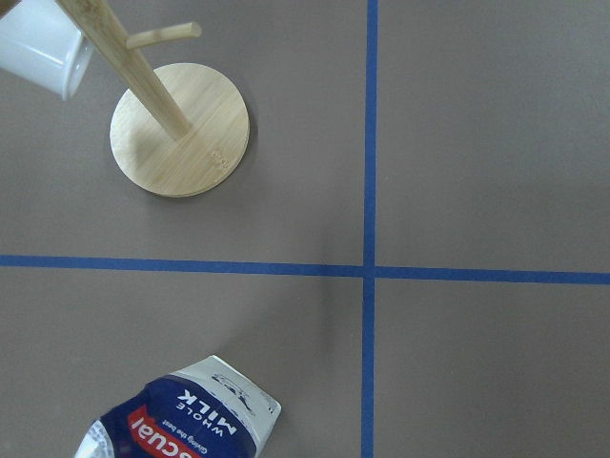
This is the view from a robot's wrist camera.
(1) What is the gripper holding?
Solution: Nothing visible
(2) From the camera, how far is the spot at (418, 353)? A rough figure will do.
Solution: About 38 cm from the camera.
(3) How much distance separates the camera from the spot at (495, 406)? A rough figure will do.
Solution: Close to 36 cm.
(4) Determine whether the spot at (259, 404) is positioned farther from the camera than the wooden mug tree at pixel (178, 130).
Solution: no
(5) Find which of the spot at (315, 42) and the spot at (192, 422) lies farther from the camera.
Solution: The spot at (315, 42) is more distant.
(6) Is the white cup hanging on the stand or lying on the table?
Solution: Hanging
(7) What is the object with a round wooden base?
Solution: It is a wooden mug tree with pegs.
